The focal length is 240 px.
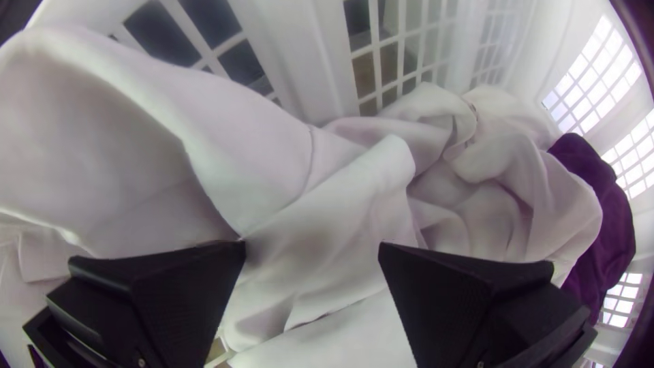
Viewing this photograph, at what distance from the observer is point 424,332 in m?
0.067

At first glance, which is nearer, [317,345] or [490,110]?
[317,345]

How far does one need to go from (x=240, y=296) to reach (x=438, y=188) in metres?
0.166

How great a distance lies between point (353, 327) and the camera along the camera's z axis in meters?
0.119

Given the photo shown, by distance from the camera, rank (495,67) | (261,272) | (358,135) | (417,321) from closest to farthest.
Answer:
(417,321), (261,272), (358,135), (495,67)

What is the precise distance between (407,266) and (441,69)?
170 mm

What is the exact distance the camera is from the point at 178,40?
0.067 m

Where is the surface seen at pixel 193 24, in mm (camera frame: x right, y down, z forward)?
(-44, -62, 64)

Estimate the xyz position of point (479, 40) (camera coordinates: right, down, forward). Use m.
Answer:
(0.153, -0.134, 0.138)

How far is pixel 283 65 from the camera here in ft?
0.336

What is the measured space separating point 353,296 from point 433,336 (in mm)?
67

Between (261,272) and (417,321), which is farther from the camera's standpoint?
(261,272)

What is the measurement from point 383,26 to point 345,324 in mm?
174

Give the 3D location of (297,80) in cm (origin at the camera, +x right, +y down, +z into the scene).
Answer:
(-0.7, -5.7, 11.3)

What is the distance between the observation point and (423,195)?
17.6cm

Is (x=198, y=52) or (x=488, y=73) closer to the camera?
(x=198, y=52)

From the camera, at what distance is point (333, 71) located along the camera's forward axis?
11.9 centimetres

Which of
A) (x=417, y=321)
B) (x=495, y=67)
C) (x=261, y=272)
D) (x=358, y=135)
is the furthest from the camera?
(x=495, y=67)

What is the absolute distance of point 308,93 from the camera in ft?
0.408

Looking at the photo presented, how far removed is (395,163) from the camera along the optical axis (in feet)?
0.362

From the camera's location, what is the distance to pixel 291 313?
123 millimetres

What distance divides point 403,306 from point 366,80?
0.131 m

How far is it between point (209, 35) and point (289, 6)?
3.5 centimetres
